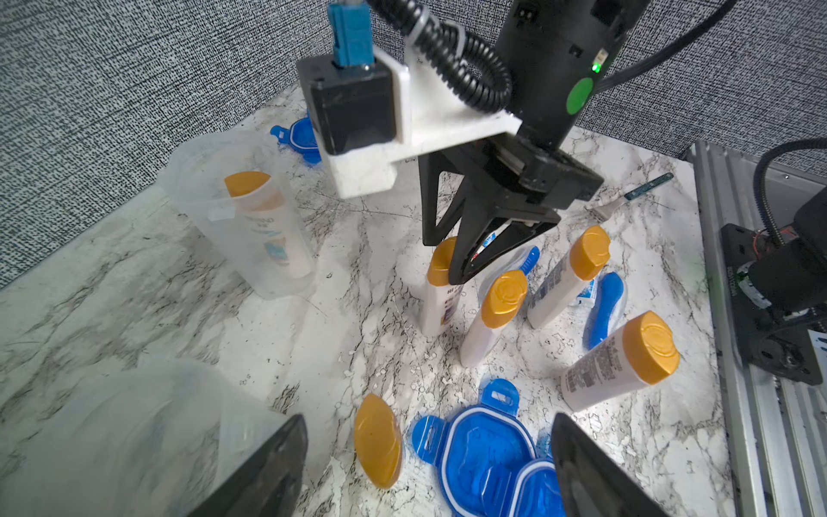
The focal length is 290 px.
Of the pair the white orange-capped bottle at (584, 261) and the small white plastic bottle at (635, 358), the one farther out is the white orange-capped bottle.
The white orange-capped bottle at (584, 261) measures 1.1in across.
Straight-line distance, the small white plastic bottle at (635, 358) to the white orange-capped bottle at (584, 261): 2.7in.
